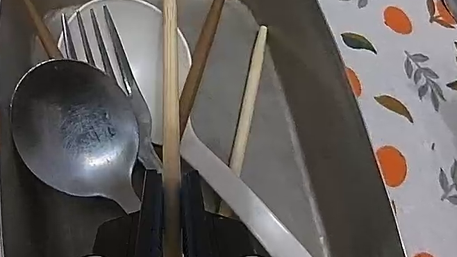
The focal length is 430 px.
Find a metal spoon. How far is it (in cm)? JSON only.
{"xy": [74, 130], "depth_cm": 13.8}
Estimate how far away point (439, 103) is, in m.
0.209
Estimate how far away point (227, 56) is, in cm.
20.5
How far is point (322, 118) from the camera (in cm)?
16.8
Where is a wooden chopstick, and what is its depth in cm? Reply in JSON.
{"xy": [171, 136], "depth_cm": 14.1}
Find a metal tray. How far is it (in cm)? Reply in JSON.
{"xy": [310, 164], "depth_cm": 18.1}
